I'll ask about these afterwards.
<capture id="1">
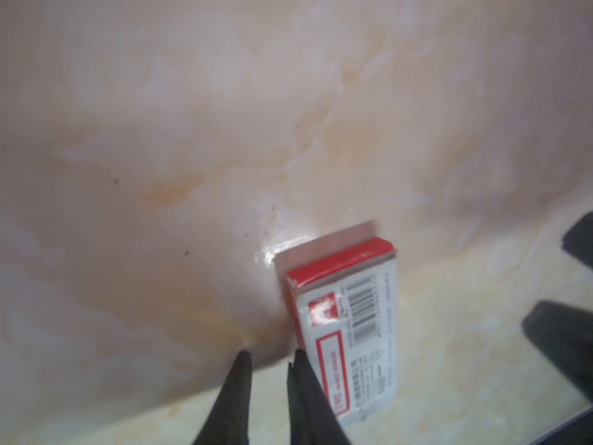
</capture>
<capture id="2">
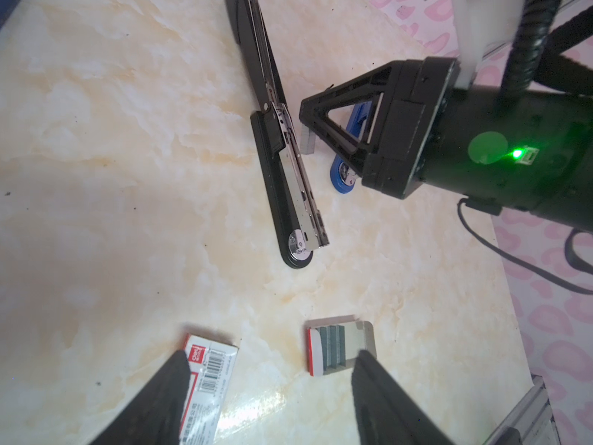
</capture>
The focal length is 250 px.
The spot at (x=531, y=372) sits 62 cm from the camera.
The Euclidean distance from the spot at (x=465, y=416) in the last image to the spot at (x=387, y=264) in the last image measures 24 cm.
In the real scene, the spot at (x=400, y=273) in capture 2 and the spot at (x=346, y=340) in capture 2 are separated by 14 cm, point to point.
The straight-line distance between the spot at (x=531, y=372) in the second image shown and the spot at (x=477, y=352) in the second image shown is 30 cm.
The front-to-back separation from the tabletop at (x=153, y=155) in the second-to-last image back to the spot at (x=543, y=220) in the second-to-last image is 7 cm.
